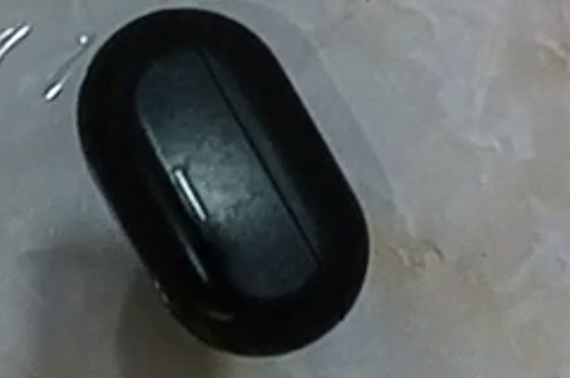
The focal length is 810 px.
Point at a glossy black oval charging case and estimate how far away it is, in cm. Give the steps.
Pixel: (221, 180)
Edges: (132, 25), (313, 341)
Span in pixels = √((313 − 132)² + (341 − 25)²) = 364 px
Real span ≈ 6.5 cm
Distance from the camera = focal length × real span / span in pixels = 810 × 6.5 / 364 = 14.5 cm
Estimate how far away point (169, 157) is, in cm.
13.6
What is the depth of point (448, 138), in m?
0.16
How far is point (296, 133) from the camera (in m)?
0.14
